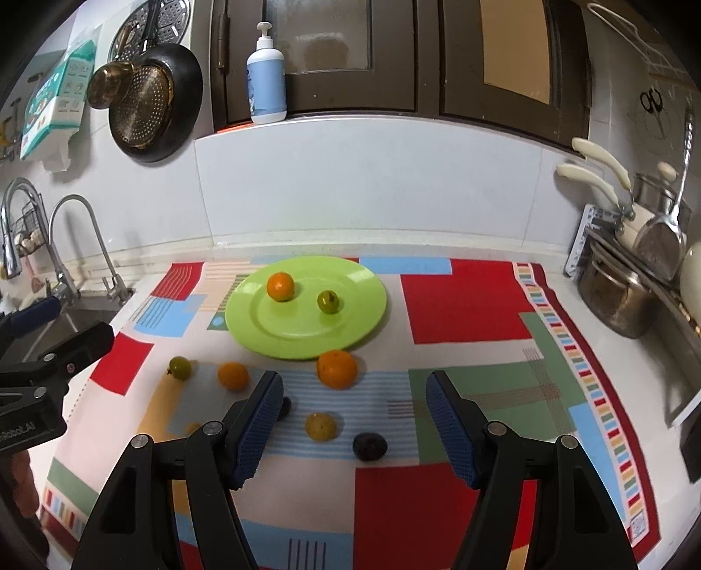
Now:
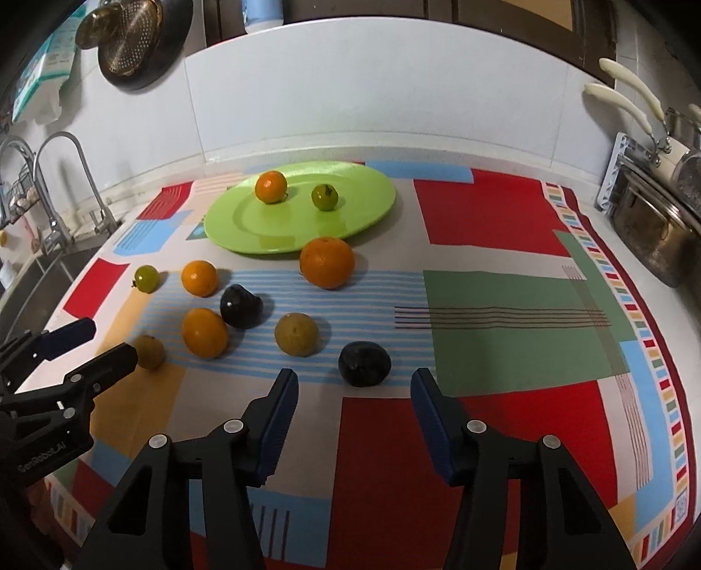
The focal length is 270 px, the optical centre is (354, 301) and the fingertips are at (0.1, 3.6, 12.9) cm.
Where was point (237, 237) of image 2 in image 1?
[257, 337]
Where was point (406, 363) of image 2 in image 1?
[398, 442]
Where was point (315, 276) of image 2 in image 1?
[329, 382]
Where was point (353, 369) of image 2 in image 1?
[362, 450]
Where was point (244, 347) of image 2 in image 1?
[279, 433]
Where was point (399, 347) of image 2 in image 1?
[392, 431]
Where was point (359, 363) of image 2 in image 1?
[366, 446]
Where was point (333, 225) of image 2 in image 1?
[337, 330]
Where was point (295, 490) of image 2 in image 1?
[328, 528]
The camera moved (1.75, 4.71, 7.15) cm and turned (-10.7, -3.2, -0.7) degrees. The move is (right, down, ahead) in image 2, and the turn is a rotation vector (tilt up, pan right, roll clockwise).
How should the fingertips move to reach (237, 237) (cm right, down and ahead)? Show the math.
In image 1: (257, 337)
Lens distortion: too large to triangulate
Estimated depth ~ 24.0 cm
Right of the camera ~ -11.3 cm
Down from the camera ~ -6.2 cm
From the fingertips = (right, down, depth) - fingertips = (-11.3, -6.2, 24.0) - (0.1, 3.6, 12.9) = (-11.4, -9.8, 11.1) cm
Between the fingers? no
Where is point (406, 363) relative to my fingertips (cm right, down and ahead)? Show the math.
In image 1: (398, 442)
Lens distortion: too large to triangulate
Estimated depth ~ 16.2 cm
Right of the camera = (x - centre x) * depth / focal length = (406 - 354) * 16.2 / 270 = 3.1 cm
Down from the camera = (y - centre y) * depth / focal length = (363 - 301) * 16.2 / 270 = 3.7 cm
From the fingertips = (right, down, depth) - fingertips = (3.1, 3.7, 16.2) - (0.1, 3.6, 12.9) = (3.0, 0.1, 3.3) cm
Between the fingers? no
